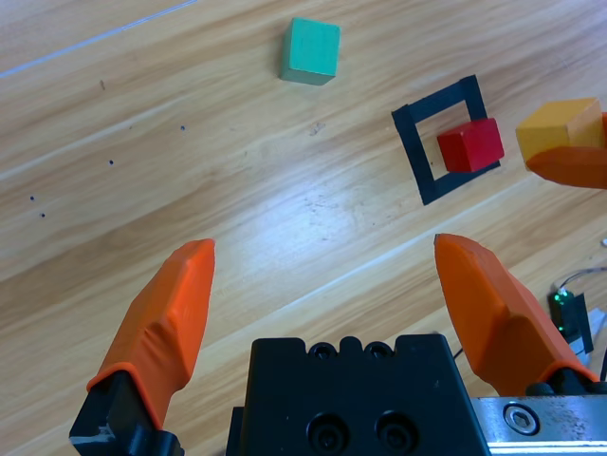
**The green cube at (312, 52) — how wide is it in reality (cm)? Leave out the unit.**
5.0

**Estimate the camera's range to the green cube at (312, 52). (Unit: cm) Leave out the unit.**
30.3

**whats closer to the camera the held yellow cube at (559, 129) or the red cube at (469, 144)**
held yellow cube

